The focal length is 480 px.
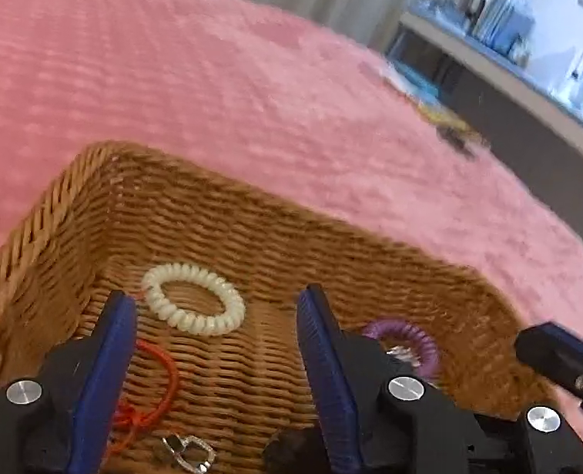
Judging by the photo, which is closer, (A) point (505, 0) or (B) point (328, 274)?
(B) point (328, 274)

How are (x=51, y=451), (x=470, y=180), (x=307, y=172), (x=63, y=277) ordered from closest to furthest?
1. (x=51, y=451)
2. (x=63, y=277)
3. (x=307, y=172)
4. (x=470, y=180)

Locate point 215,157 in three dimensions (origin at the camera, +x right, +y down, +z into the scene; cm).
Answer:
(-6.6, -6.9, 40.4)

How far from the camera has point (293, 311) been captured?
0.289 meters

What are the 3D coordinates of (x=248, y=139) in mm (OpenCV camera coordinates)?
(-42, -97, 465)

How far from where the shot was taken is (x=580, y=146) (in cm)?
127.7

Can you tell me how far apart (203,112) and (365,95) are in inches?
17.97

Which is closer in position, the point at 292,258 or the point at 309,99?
the point at 292,258

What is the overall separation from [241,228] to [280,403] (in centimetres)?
10.3

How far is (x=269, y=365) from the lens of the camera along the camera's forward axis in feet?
0.793

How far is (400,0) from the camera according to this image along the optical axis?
2003 mm

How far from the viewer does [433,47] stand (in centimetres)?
221.3

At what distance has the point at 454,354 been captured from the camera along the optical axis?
30.8 cm

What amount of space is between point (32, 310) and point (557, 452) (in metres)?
0.171

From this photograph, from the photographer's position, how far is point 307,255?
284 mm

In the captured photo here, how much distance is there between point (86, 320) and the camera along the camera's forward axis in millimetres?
211

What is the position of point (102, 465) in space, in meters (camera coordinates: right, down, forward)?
(-0.050, 0.066, 0.115)

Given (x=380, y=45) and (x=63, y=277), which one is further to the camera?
(x=380, y=45)

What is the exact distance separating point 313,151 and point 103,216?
31.4cm

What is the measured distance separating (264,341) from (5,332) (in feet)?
0.478

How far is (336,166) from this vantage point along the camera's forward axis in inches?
20.01

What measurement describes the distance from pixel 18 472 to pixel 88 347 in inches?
1.52

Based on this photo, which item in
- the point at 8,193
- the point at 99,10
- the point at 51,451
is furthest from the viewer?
the point at 99,10
